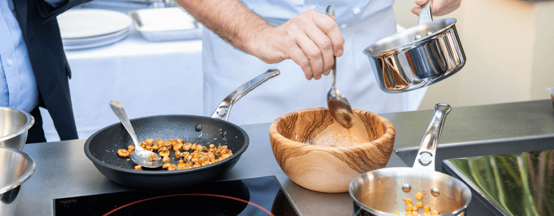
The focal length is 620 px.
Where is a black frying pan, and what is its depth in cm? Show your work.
Position in the image: (173, 130)
Edges: (95, 165), (277, 74)
Span in pixels = sqrt((277 - 95)^2 + (165 - 74)^2) = 203 px
Actual span: about 34.0 cm
Depth = focal length * actual span / span in pixels = 620 * 34.0 / 203 = 103.8 cm
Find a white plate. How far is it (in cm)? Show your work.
Position in the image: (91, 23)
Edges: (59, 24), (130, 20)
Span in pixels = sqrt((130 - 59)^2 + (24 - 20)^2) = 71 px
Actual span: about 22.5 cm
Depth = focal length * actual span / span in pixels = 620 * 22.5 / 71 = 196.5 cm
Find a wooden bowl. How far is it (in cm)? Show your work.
Position in the image: (330, 147)
Edges: (272, 149), (393, 144)
Span in pixels = sqrt((393 - 272)^2 + (149 - 144)^2) = 121 px
Actual span: about 17.5 cm
Depth = focal length * actual span / span in pixels = 620 * 17.5 / 121 = 89.7 cm
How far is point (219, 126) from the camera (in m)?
1.069
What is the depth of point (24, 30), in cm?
125.6
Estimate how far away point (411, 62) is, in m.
0.899
